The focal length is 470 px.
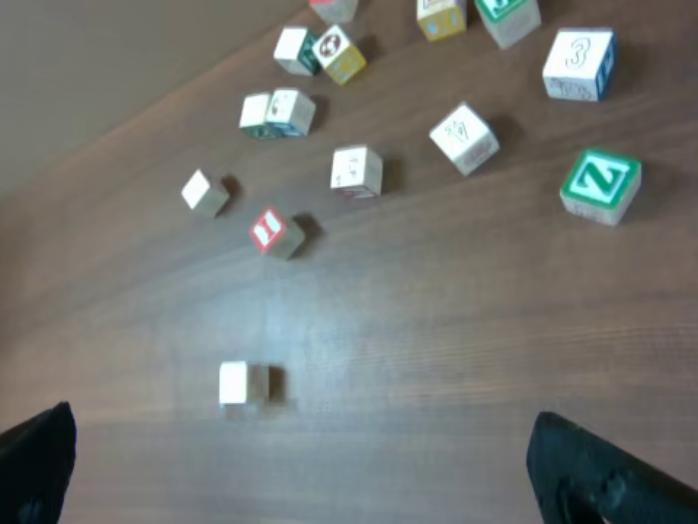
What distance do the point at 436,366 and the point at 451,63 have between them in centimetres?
22.9

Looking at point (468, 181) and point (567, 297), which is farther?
point (468, 181)

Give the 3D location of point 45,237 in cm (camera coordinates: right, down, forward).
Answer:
(-44.4, -3.5, 64.7)

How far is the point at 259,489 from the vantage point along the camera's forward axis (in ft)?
1.230

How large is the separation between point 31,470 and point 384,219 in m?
0.315

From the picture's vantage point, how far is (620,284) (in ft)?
0.937

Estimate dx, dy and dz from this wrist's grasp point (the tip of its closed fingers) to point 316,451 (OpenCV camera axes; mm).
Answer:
(-16, 110, 263)

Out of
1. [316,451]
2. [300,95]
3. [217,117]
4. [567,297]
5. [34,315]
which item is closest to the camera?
[567,297]

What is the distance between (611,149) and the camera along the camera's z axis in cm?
30.3

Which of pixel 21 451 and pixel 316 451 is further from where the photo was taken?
pixel 316 451

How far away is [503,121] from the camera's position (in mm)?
341

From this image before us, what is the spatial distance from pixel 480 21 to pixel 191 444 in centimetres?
43.0

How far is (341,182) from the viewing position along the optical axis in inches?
14.33

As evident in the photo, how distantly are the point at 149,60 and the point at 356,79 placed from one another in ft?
0.852

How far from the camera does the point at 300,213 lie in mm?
416

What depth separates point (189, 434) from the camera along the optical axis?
1.393ft

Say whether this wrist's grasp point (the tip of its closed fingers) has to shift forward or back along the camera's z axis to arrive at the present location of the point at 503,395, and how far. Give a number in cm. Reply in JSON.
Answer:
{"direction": "forward", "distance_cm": 20.9}

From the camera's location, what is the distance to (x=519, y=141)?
332 millimetres

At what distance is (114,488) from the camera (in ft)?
1.514

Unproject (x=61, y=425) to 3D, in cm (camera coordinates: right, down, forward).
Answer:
(-5.5, 3.2, 8.5)

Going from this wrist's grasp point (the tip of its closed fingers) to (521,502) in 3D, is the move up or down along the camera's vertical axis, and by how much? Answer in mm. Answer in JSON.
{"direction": "down", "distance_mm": 106}

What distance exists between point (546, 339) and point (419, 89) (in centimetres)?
21.2

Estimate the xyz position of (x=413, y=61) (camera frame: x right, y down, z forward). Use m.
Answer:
(0.052, -0.163, 0.389)

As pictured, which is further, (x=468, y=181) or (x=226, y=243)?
(x=226, y=243)

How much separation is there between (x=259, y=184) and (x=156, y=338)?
7.69 inches

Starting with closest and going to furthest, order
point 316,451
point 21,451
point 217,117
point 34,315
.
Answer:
point 21,451 → point 316,451 → point 217,117 → point 34,315

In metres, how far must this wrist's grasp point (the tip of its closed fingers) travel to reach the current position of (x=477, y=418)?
0.240
